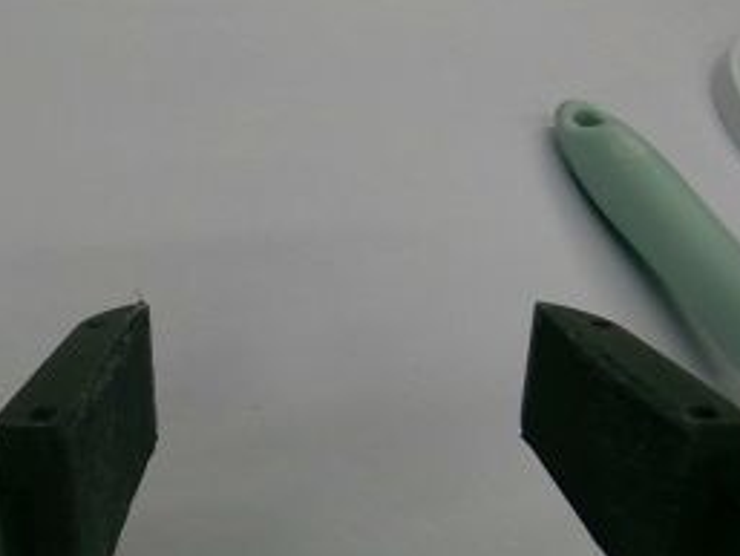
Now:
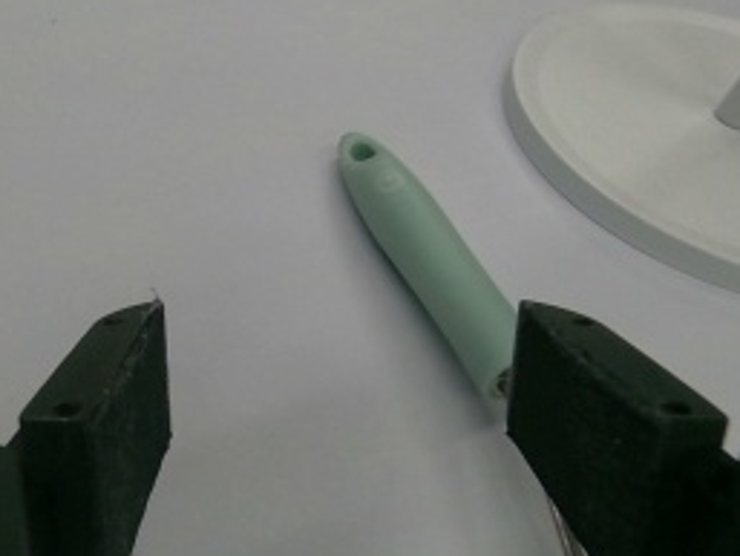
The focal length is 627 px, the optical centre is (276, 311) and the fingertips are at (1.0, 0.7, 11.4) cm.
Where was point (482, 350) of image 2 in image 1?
out of view
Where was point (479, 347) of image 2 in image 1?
[739, 323]
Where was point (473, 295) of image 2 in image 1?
[733, 270]
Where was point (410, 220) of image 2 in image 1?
[653, 188]
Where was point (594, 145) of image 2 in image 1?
out of view
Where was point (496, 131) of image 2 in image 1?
[708, 121]
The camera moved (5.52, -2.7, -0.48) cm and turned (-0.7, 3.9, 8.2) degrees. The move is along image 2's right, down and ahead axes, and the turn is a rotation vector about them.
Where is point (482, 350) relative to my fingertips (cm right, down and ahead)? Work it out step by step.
In image 1: out of view, so can't triangulate
Estimated depth: about 17.9 cm
Right of the camera = (x - centre x) * depth / focal length = (482 - 276) * 17.9 / 627 = 5.9 cm
Down from the camera = (y - centre y) * depth / focal length = (350 - 311) * 17.9 / 627 = 1.1 cm
From the fingertips = (right, down, depth) - fingertips = (5.9, 1.1, 17.9) - (1.0, 0.7, 11.4) = (4.9, 0.4, 6.5) cm
If I closed now, would that point be between the fingertips? no
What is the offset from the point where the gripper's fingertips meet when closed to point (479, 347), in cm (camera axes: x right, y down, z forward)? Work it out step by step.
In image 1: (739, 323)
Lens distortion: small
Corrected for the turn = (739, 323) rotated by (0.7, -3.9, -8.2) degrees = (673, 255)
Parallax in x = 673 - 479 = 194 px
Pixels from centre = 673 - 276 = 397 px
Depth = (focal length * move right - pixels from centre * move ahead) / parallax = (627 * 5.52 - 397 * (-0.48)) / 194 = (3461.04 - (-190.56)) / 194 = 3651.6 / 194 = 18.8 cm
Right of the camera = (x - centre x) * depth / focal length = (479 - 276) * 18.8 / 627 = 6.1 cm
Down from the camera = (y - centre y) * depth / focal length = (347 - 311) * 18.8 / 627 = 1.1 cm
From the fingertips = (right, down, depth) - fingertips = (6.1, 1.1, 18.8) - (1.0, 0.7, 11.4) = (5.1, 0.4, 7.4) cm
If I closed now, would that point be between the fingertips? no
